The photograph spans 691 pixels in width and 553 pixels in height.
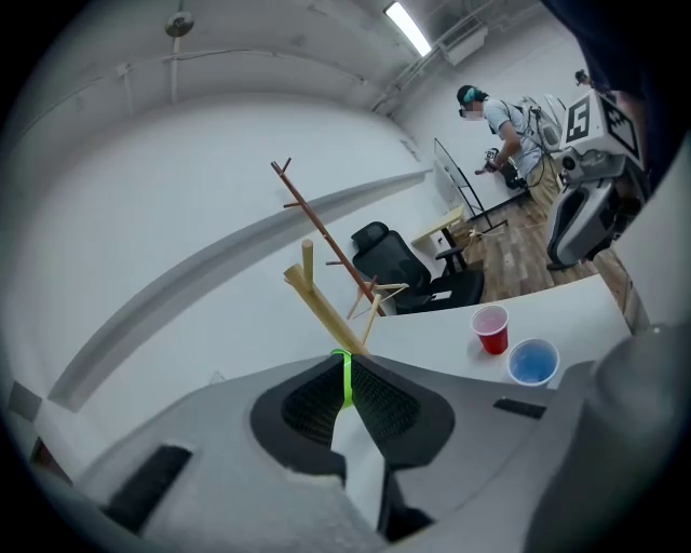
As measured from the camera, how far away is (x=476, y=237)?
2250mm

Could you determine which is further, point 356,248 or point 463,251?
point 463,251

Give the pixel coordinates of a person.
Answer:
(491, 118)

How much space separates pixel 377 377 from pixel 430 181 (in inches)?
149.86

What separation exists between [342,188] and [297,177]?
379 millimetres

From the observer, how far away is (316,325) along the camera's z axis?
97.1 cm

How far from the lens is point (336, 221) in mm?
1278

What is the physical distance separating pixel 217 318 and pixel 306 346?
511 mm

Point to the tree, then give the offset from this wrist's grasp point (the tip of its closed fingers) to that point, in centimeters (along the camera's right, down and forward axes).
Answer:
(323, 307), offset (-2.9, -1.9, 6.1)

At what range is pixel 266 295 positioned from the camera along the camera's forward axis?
872 millimetres

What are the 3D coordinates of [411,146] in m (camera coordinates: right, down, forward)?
(1.410, -2.652, 2.696)

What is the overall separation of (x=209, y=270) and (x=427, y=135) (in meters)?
4.266

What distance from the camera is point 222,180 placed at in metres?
0.754

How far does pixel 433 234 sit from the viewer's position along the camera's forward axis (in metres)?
2.235

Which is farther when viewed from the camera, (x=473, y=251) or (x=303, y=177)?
(x=473, y=251)

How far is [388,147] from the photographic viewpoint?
2020mm

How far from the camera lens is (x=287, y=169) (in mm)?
1010

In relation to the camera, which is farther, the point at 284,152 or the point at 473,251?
the point at 473,251

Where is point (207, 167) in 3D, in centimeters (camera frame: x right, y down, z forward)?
(-82.7, -65.4, 71.3)

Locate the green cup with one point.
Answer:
[348, 380]
